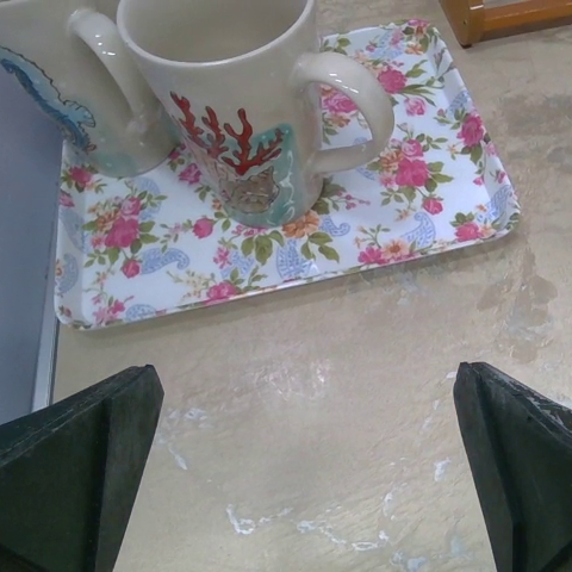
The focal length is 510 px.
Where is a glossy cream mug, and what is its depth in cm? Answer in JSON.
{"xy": [234, 66], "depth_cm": 21.6}
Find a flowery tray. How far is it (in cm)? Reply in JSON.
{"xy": [157, 259], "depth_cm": 33.9}
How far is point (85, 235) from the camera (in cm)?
35.3
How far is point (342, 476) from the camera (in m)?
0.271
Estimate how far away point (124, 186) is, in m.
0.369
